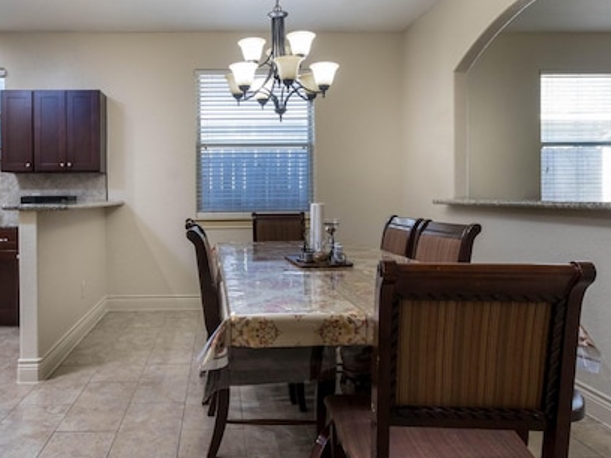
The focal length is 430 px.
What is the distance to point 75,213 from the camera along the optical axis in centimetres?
310

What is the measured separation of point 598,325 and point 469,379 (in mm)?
1834

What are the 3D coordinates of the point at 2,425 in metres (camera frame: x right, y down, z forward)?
(-1.50, 0.97, 2.05)

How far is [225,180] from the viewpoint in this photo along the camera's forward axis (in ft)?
14.0

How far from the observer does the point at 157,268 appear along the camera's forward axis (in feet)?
13.7

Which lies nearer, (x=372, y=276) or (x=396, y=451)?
(x=396, y=451)

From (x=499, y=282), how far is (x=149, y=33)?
413 centimetres

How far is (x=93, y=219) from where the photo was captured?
3.62 meters

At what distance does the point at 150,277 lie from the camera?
4.16 m

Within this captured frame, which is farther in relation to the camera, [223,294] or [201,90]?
[201,90]

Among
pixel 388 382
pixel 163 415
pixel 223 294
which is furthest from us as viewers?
pixel 163 415

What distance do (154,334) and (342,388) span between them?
179 cm

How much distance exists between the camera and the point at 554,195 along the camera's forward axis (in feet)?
15.3

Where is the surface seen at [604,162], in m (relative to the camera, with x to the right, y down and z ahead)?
(2.91, -0.69, 4.70)

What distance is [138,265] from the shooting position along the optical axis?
413 centimetres

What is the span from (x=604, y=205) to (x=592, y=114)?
2.96 metres

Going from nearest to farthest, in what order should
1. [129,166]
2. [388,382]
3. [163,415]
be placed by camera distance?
1. [388,382]
2. [163,415]
3. [129,166]

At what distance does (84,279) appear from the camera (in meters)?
3.41

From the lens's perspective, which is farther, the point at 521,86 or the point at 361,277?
the point at 521,86

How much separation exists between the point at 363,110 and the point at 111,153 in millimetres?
2549

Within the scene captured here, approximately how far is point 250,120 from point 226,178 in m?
0.64

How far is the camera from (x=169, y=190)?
4127mm

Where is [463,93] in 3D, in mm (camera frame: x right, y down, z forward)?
(1228, -1090, 3556)
